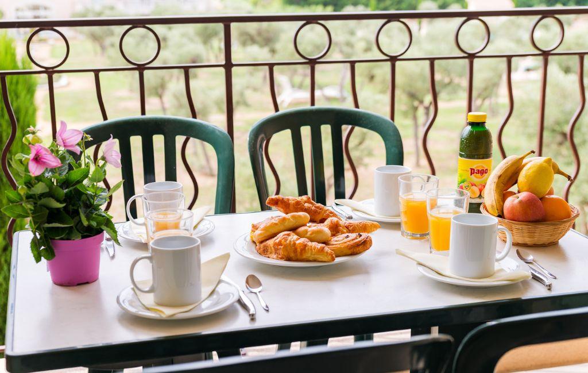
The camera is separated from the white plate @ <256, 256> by 1.51 metres.
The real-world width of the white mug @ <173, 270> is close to 0.10 metres.
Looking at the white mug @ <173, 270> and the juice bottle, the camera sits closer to the white mug.
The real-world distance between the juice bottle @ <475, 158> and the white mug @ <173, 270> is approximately 0.59 metres.
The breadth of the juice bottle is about 0.06 metres.
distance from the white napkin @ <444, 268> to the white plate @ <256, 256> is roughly 0.29 metres
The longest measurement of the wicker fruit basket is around 0.14 metres.
